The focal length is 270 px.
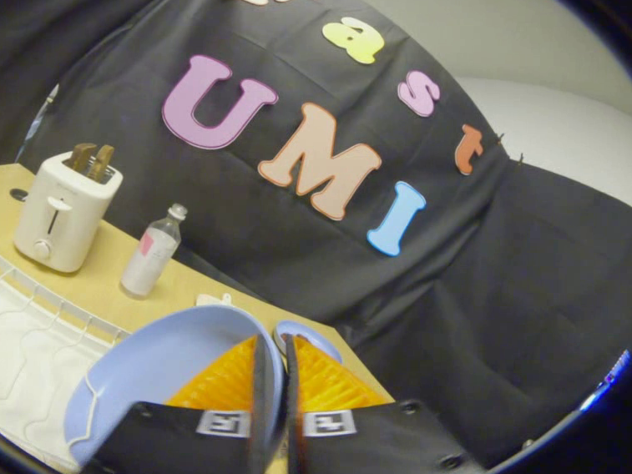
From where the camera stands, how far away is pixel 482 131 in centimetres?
117.6

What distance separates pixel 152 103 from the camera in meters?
0.604

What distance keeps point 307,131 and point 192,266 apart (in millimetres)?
619

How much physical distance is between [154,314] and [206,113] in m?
0.647

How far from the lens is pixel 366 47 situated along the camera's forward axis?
825 millimetres

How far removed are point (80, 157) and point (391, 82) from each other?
107.7 cm

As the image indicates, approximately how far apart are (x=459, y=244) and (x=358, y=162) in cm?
71.8

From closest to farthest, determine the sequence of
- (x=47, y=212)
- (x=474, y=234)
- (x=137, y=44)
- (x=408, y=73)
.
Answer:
(x=47, y=212), (x=137, y=44), (x=408, y=73), (x=474, y=234)

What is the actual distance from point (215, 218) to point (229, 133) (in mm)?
297

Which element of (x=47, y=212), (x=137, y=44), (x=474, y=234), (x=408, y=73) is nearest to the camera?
(x=47, y=212)

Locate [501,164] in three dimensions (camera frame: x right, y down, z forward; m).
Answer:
(1.091, -0.454, 1.257)

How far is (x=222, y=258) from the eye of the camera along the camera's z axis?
82.0 cm

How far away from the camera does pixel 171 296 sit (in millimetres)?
489

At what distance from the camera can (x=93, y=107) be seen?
1.700 ft

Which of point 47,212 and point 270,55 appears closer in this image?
point 47,212

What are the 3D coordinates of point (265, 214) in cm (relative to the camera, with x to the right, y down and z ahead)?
(-15.4, -7.9, 83.6)

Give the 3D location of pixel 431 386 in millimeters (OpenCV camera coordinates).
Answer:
(507, 706, 899)

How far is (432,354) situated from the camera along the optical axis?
100.1 centimetres

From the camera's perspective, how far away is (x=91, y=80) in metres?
0.480

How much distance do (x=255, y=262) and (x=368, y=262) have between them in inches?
16.79

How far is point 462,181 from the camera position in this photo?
1.171 meters

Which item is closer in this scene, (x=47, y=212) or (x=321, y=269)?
(x=47, y=212)

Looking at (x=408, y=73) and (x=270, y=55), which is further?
(x=408, y=73)
